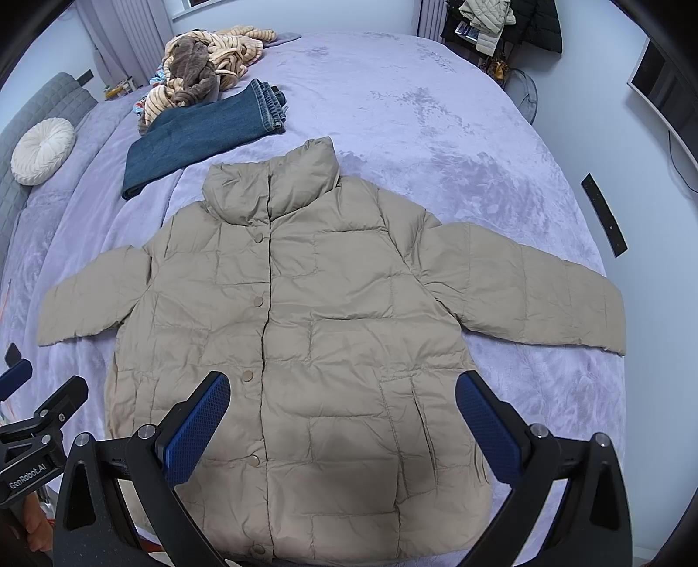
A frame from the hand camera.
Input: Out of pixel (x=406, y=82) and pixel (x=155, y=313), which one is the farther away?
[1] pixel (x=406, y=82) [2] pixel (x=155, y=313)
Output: [1] pixel (x=406, y=82)
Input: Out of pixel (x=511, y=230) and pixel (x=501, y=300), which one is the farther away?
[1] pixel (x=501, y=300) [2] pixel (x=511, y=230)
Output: [2] pixel (x=511, y=230)
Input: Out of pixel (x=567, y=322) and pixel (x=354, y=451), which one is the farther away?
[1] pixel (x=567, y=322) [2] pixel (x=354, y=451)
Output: [1] pixel (x=567, y=322)
